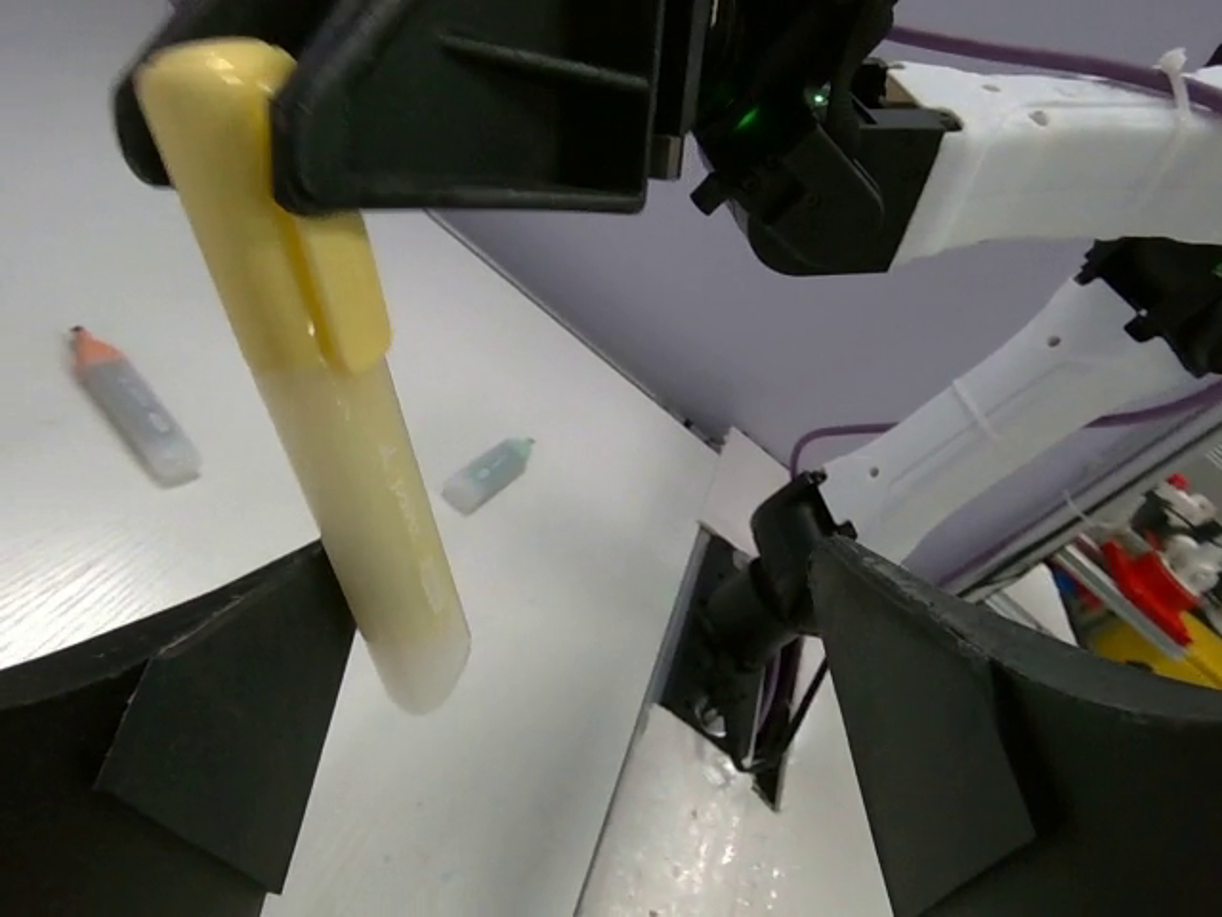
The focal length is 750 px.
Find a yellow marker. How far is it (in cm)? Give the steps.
Position in the image: (352, 480)
Endpoints: (200, 42), (461, 670)
Size in pixels = sqrt((461 - 200)^2 + (670 - 42)^2) = 680 px
Real size: about 11.2 cm
Depth = focal length * real size / size in pixels = 750 * 11.2 / 680 = 12.4 cm
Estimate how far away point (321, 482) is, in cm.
12.0
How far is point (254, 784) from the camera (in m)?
0.107
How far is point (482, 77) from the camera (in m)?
0.111
